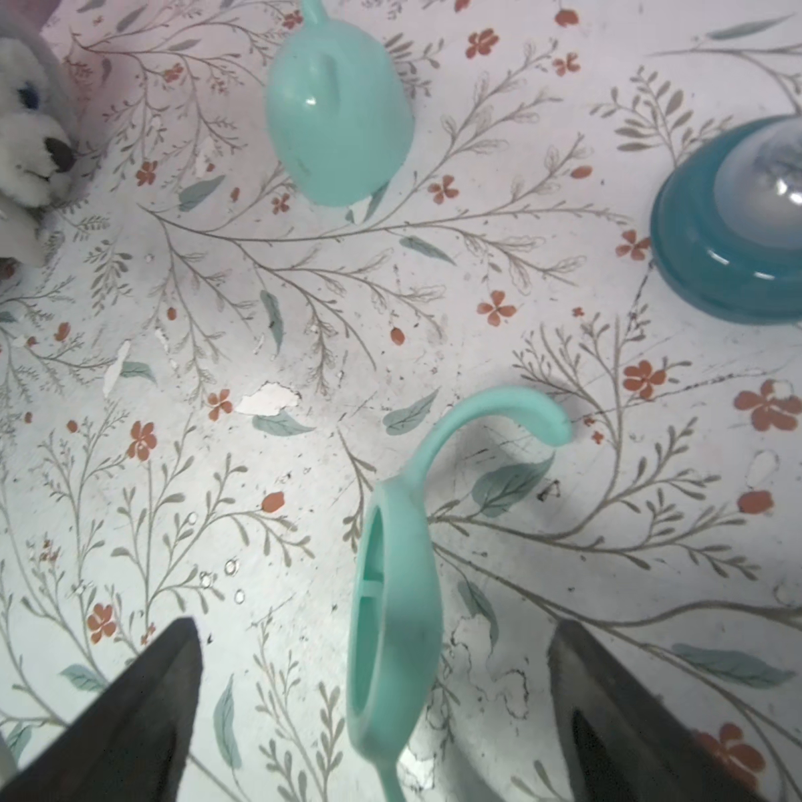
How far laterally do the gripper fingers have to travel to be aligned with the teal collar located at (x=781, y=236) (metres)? 0.120 metres to the right.
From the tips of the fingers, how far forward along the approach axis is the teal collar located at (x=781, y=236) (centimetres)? ~7.8 centimetres.
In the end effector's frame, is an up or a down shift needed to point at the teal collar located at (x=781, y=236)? Up.
